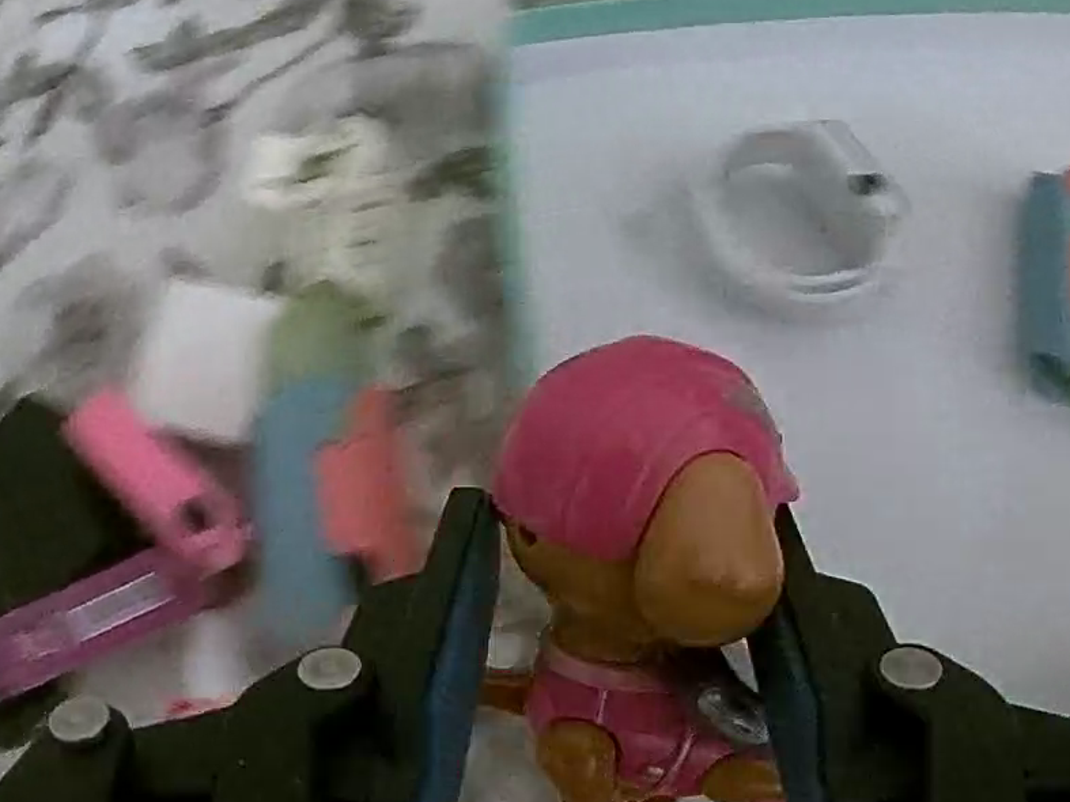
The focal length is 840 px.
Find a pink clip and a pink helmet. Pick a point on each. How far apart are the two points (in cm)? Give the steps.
Pink clip: at (154, 479), depth ≈ 16.8 cm
Pink helmet: at (615, 417), depth ≈ 10.0 cm
Offset across the image ≈ 10.7 cm
Depth offset = 16.8 − 10.0 = 6.8 cm
Distance = √(offset across the image² + depth offset²) = √(10.7² + 6.8²) = 12.7 cm
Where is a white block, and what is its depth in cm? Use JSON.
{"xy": [200, 362], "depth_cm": 20.0}
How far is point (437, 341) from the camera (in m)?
0.23
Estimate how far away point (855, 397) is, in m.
0.22
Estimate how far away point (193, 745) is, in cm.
7.3
